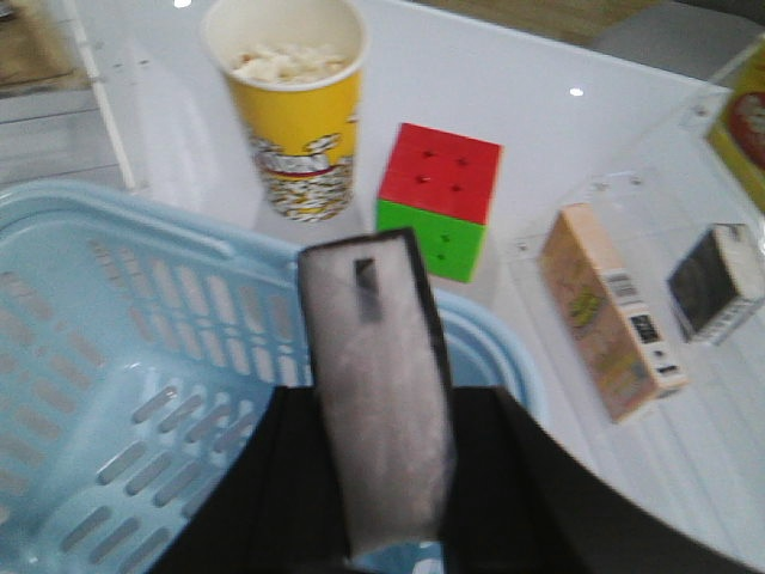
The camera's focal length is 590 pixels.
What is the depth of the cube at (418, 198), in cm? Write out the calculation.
Real span ≈ 8.6 cm
Opposite edges: (378, 189), (488, 215)
Span in the image = √((488 - 378)² + (215 - 189)²) = 113 px
Depth = focal length × real span / span in the image = 590 × 8.6 / 113 = 44.9 cm
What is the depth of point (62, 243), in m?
0.344
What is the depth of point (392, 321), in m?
0.099
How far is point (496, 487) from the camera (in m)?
0.089
